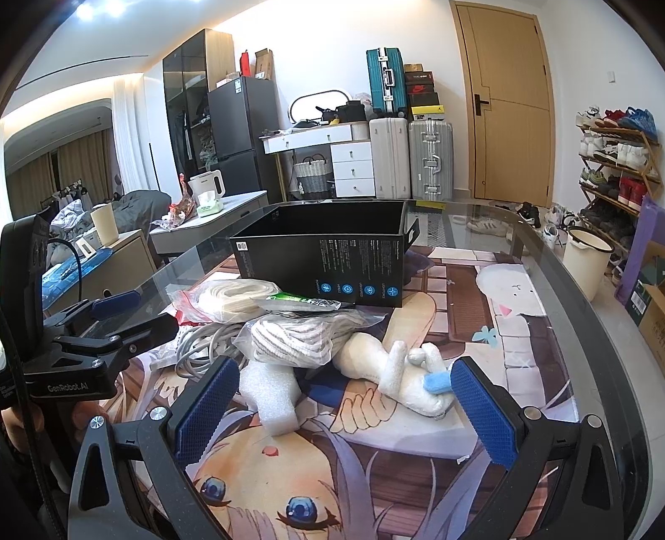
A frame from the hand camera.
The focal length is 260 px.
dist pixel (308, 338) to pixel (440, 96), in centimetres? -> 255.8
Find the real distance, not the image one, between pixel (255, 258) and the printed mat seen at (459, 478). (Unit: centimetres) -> 25.5
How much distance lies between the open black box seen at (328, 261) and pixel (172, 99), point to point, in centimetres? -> 341.6
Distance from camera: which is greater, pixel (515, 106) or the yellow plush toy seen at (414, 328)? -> Not in frame.
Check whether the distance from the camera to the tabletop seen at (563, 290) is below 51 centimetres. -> Yes.
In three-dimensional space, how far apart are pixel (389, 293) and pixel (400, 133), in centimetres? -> 191.6
